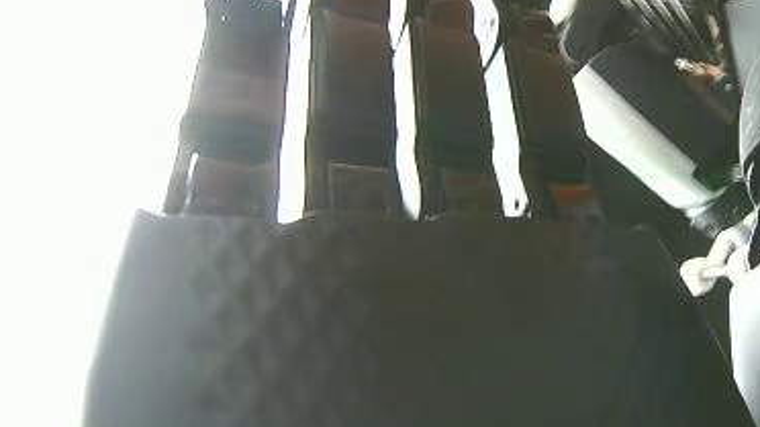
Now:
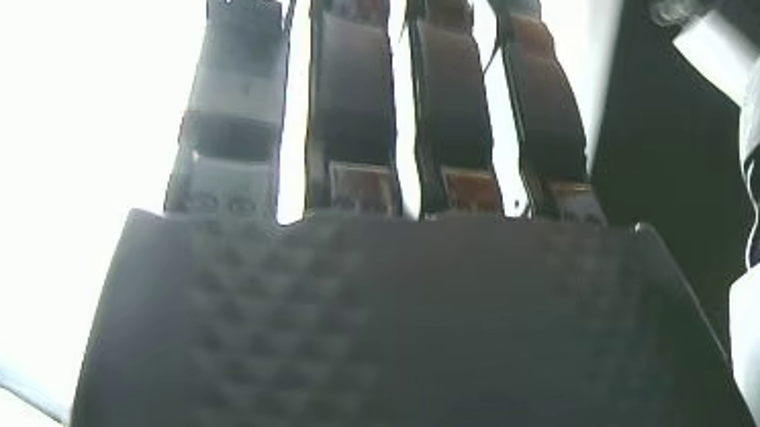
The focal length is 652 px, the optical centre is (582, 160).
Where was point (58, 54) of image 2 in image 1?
out of view
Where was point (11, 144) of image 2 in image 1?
out of view
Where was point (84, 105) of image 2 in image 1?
out of view
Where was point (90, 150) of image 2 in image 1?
out of view
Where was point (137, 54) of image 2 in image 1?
out of view
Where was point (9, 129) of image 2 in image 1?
out of view
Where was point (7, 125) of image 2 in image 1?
out of view
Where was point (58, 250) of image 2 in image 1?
out of view
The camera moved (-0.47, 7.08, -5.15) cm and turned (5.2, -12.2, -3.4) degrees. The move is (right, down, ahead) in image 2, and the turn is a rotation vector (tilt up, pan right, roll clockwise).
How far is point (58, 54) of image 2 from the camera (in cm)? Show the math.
Same point in image 1: out of view, so can't triangulate
Estimated depth ≈ 42.2 cm
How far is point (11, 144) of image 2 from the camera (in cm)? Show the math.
Same point in image 1: out of view, so can't triangulate
Estimated depth ≈ 41.6 cm
